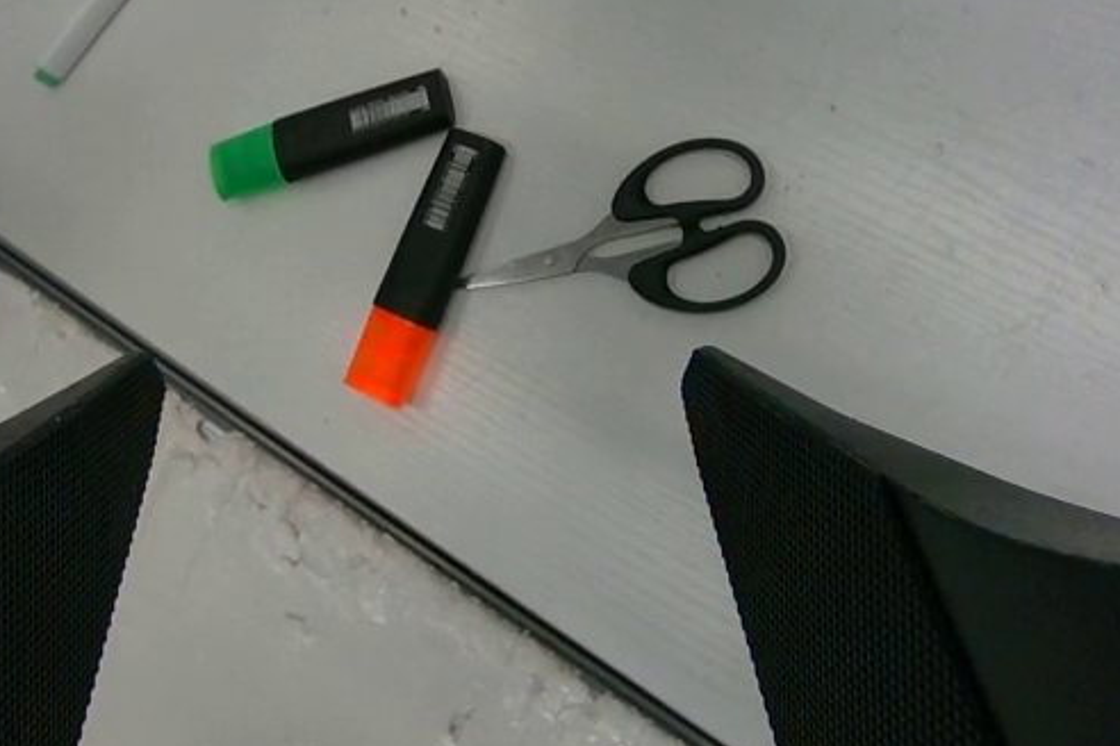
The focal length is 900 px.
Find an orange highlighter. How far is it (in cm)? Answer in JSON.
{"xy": [420, 285], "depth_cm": 32.8}
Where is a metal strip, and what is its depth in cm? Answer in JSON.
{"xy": [212, 401], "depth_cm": 37.2}
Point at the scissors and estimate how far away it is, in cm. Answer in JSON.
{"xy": [647, 269], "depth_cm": 30.6}
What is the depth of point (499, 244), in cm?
33.2
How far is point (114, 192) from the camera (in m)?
0.409
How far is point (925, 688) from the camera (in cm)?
7.9
